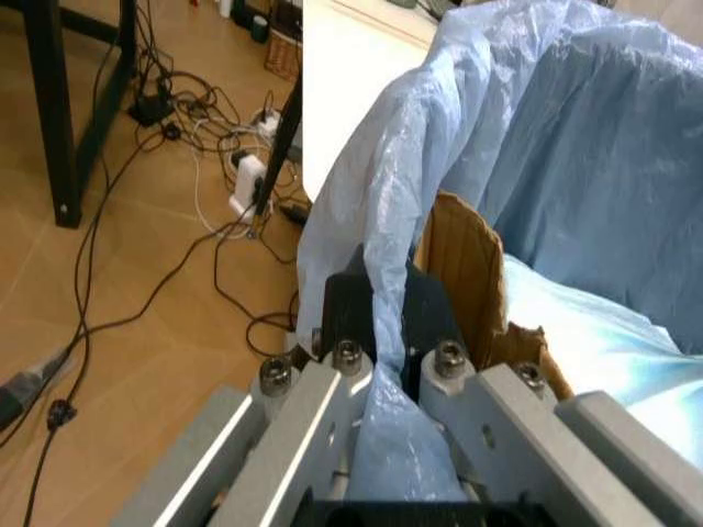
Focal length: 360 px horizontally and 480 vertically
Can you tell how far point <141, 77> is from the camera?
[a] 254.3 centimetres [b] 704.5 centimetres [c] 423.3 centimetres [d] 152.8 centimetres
d
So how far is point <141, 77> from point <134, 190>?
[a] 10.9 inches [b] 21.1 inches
b
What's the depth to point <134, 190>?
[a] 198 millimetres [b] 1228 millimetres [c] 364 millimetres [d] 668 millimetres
b
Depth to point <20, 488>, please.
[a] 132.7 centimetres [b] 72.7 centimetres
b
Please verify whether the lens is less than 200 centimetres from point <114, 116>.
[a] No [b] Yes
b
